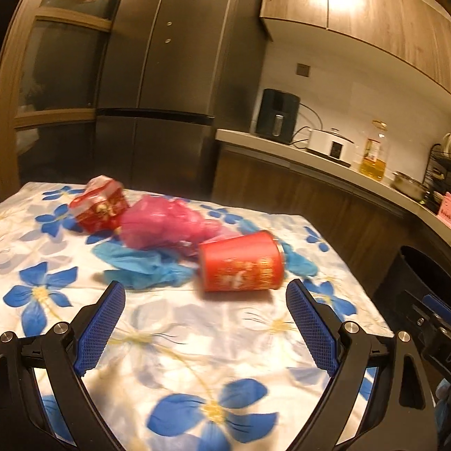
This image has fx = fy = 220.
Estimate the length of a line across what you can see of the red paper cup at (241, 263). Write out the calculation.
Real span ≈ 5.9 cm
Endpoints: (240, 236), (243, 291)
Span in the image = √((243 − 240)² + (291 − 236)²) = 55 px
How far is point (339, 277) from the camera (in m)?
0.32
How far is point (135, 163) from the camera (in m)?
0.97
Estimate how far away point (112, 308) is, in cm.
9.3
